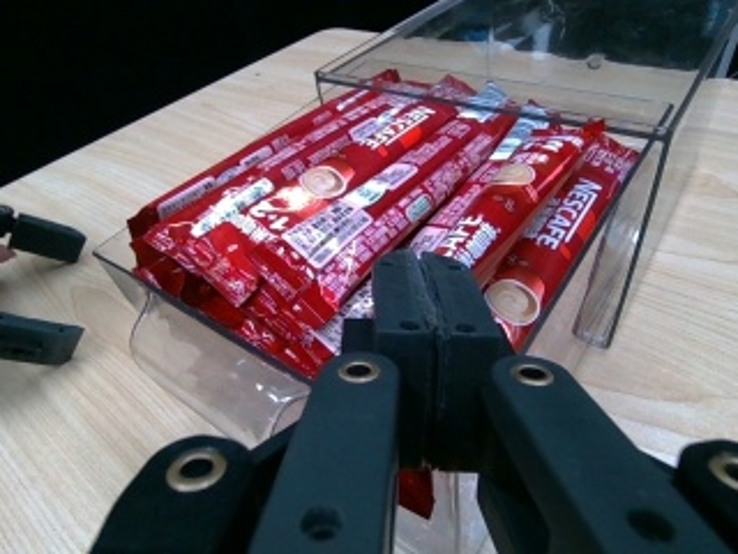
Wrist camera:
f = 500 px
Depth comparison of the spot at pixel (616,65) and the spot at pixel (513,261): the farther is the spot at pixel (616,65).
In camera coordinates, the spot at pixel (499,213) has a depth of 151 mm.
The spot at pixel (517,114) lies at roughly 195 mm from the camera.
